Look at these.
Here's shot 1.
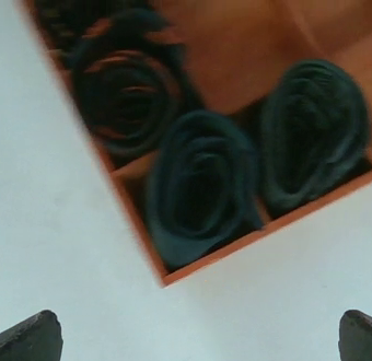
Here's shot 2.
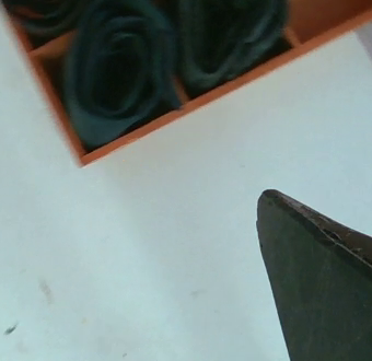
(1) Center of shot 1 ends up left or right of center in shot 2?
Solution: left
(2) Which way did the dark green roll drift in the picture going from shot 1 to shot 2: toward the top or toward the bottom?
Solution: toward the top
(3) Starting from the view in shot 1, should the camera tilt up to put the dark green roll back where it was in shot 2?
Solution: no
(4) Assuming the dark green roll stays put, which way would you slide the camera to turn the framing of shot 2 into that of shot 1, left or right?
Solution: left
